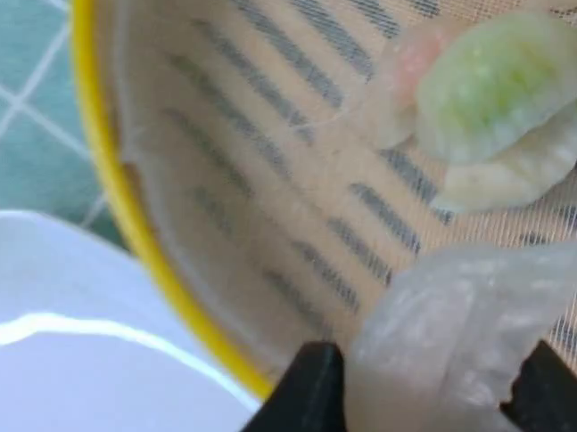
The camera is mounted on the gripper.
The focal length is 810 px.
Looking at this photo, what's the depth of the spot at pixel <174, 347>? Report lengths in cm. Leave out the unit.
29.4
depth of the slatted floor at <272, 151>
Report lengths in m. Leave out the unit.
0.260
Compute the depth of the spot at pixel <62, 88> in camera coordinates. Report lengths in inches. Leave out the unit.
11.9
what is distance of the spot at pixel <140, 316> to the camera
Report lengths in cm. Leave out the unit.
29.6
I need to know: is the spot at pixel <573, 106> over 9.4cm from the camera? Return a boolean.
True
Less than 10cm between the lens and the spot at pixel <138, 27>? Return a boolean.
False
